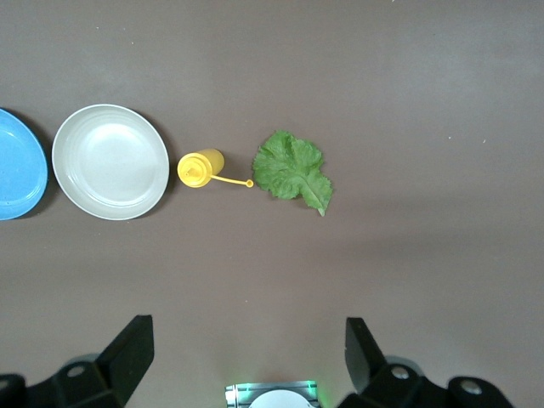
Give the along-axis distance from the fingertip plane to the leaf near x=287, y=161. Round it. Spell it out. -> forty-three centimetres
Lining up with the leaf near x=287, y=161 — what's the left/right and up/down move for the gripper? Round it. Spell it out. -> right four centimetres, up nine centimetres
